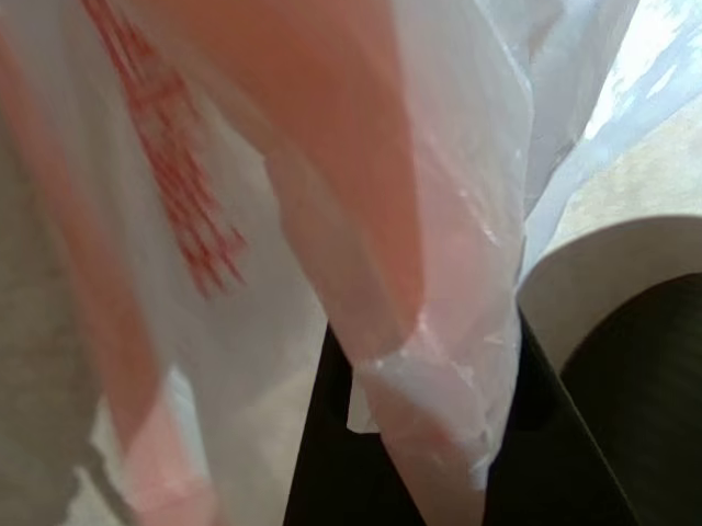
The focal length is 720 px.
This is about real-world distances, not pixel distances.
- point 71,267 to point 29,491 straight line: 11.7 centimeters.
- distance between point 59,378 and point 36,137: 11.5 centimeters.
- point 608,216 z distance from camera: 38.5 centimeters.
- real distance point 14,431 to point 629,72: 34.7 centimeters.
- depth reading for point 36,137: 31.5 centimeters.
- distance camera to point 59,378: 34.5 centimeters.
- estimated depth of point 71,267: 33.3 centimeters.
